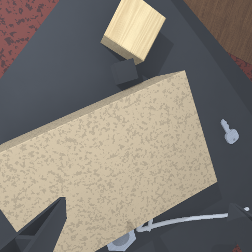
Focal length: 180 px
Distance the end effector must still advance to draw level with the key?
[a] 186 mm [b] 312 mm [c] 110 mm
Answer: a
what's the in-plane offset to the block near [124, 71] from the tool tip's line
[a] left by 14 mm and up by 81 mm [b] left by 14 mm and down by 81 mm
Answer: a
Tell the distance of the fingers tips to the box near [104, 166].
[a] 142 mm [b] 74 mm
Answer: b
